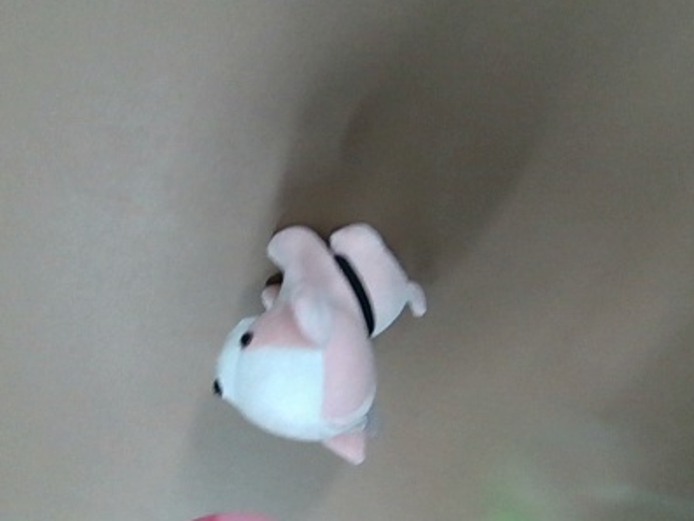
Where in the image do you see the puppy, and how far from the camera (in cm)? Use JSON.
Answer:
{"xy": [312, 348], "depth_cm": 45.1}

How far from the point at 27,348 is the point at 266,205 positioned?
11.49 inches

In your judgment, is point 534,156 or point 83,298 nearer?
point 534,156

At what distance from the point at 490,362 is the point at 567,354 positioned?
0.075 metres

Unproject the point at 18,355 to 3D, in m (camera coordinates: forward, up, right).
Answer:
(0.646, -0.093, -0.322)

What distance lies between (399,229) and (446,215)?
0.040 m

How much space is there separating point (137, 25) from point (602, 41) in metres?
0.318

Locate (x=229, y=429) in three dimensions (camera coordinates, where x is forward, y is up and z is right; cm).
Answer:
(72.1, -18.3, -12.7)

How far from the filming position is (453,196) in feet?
1.808

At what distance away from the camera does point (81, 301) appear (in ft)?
1.989

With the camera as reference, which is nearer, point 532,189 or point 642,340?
point 532,189

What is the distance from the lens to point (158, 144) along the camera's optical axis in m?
0.515

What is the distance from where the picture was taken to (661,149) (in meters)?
0.531

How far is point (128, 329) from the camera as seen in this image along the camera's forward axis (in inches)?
24.75

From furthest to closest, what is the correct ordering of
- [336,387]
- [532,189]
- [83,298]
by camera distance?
1. [83,298]
2. [532,189]
3. [336,387]

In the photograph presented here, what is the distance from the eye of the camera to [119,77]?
19.01 inches

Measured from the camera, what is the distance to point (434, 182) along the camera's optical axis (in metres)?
0.543

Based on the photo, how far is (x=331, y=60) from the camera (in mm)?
480
